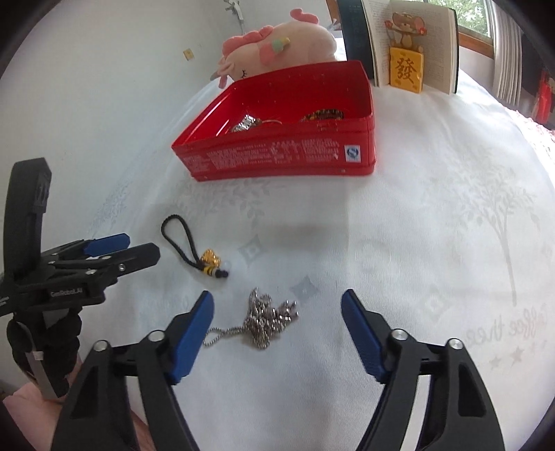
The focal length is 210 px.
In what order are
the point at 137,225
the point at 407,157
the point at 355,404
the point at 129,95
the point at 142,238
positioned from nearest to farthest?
the point at 355,404, the point at 407,157, the point at 142,238, the point at 137,225, the point at 129,95

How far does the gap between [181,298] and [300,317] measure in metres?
0.122

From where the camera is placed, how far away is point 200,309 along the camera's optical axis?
0.094 meters

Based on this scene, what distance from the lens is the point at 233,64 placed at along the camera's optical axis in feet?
1.194

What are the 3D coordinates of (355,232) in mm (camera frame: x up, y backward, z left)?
(4, -174, -68)

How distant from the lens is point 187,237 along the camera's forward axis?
0.778 feet

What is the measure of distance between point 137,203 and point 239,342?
33.0 centimetres

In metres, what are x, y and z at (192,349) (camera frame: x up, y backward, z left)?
(-0.048, -0.077, 0.036)

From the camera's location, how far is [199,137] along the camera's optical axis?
291 millimetres

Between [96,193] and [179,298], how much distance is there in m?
1.091

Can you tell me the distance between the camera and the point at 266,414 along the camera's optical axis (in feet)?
0.383

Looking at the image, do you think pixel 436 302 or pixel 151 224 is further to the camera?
pixel 151 224

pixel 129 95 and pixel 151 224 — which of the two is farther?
pixel 129 95

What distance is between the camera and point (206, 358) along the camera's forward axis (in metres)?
0.155

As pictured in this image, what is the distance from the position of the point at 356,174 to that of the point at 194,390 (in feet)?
0.853

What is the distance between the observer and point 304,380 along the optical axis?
125 millimetres

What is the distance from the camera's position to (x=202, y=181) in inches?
11.29

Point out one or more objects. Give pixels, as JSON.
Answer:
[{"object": "silver chain", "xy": [267, 319]}]
